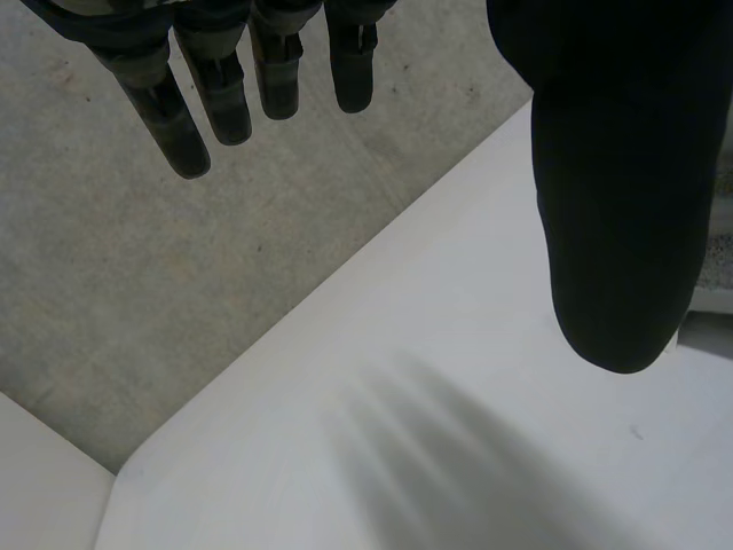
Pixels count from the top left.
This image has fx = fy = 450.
Quick check: how far is point (94, 276) from point (710, 525), in centimeters? Just the number. 64.1
the camera and point (206, 470) more than 80 cm apart? Yes or no? no
Estimate how far from the lens point (710, 525) is. Answer in centimeters. Just the number. 16.5
Nearer to camera: point (104, 81), or point (220, 466)? point (220, 466)
What's the camera's distance to point (206, 430), in centimeters? Just the number. 52.6
is point (203, 442) further away than 66 cm from cam
Yes or no? no
Tell me the distance from the viewpoint to point (94, 276). Answer in centimeters. Just the number. 57.9
Any idea how far point (220, 466) is from point (206, 470), in centimeters? Just the number. 2.6
